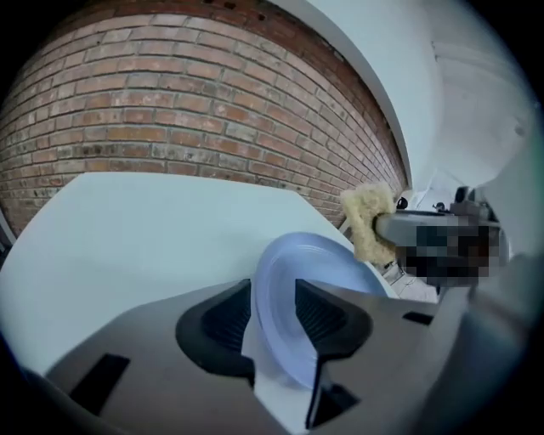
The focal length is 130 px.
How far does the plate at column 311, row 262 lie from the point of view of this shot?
22.4 centimeters
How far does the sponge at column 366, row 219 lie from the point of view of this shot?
11.5 centimeters
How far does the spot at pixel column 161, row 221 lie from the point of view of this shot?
18.6 centimeters
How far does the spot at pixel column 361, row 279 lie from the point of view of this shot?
21.4 centimeters
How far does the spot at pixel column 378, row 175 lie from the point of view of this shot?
104.6 centimeters
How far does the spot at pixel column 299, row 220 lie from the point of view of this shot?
36.9 centimeters
